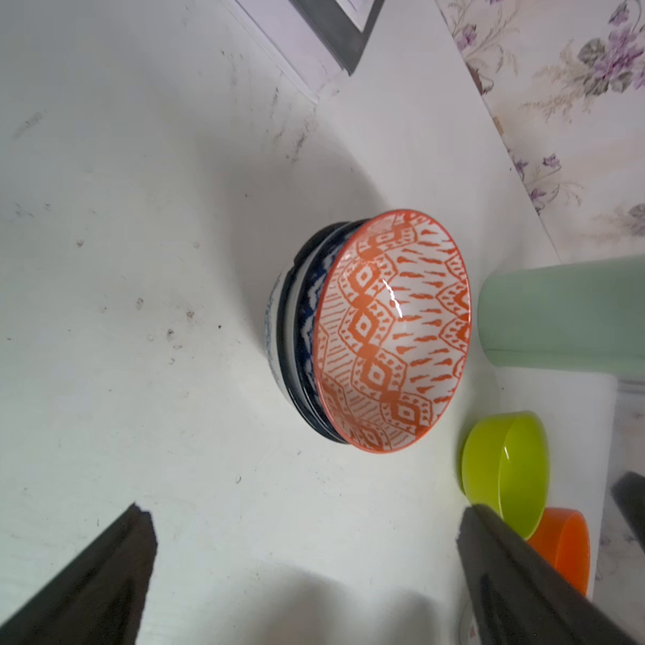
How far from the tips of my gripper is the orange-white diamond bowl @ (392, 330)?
6.2in
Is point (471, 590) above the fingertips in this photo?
no
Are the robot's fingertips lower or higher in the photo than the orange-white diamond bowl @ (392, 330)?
lower
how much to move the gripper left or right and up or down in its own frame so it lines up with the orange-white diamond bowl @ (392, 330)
right by 2.1in and down by 1.0in
